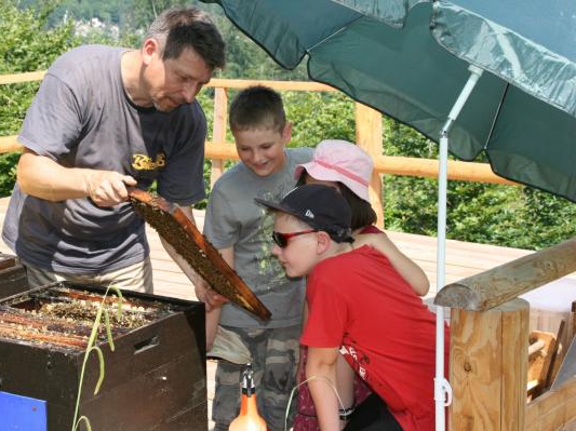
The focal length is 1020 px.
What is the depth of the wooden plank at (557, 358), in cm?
370.5
